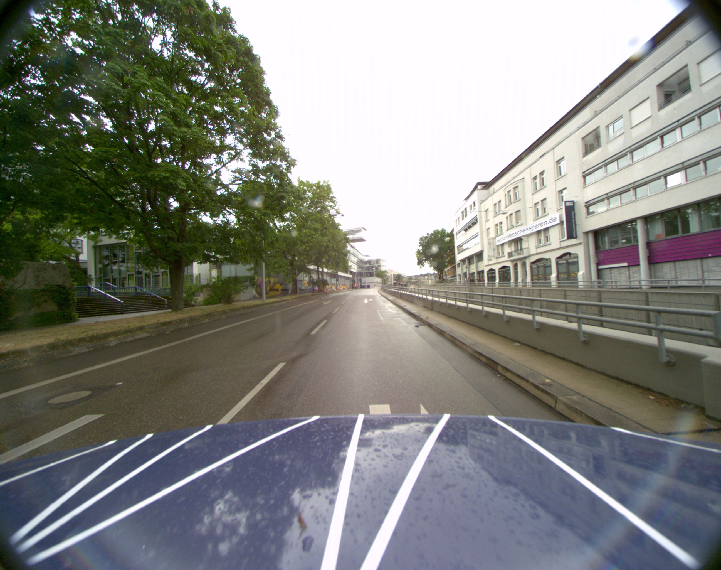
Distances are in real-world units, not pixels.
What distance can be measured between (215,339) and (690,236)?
30.3m

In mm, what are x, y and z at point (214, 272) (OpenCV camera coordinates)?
(-17961, -1828, 30820)

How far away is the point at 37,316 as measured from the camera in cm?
1339

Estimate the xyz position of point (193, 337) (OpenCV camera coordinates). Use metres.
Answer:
(-6.08, 1.77, 9.14)

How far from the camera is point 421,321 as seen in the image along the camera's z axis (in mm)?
9697

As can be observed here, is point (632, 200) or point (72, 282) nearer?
point (72, 282)

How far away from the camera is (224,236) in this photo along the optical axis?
18.3 m

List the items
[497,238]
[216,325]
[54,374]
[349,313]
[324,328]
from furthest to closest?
[497,238] > [349,313] > [216,325] > [324,328] > [54,374]

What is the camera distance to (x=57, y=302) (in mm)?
14171

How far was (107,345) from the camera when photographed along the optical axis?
296 inches

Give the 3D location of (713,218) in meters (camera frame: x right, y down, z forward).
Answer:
(23.86, -4.71, 17.21)

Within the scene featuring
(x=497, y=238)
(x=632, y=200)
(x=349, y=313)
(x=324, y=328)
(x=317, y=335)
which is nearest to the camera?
(x=317, y=335)

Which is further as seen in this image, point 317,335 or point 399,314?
point 399,314

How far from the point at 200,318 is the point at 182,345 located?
5243mm

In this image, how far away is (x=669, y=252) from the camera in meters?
19.3

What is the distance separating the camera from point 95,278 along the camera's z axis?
3524 centimetres

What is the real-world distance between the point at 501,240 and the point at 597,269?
52.0 ft

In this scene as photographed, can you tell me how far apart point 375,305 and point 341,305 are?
8.71 feet

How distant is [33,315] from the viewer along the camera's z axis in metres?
13.3

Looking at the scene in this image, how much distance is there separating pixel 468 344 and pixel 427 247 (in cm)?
7503

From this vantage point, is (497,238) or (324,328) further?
(497,238)

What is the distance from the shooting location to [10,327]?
40.9 feet

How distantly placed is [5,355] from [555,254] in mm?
39386
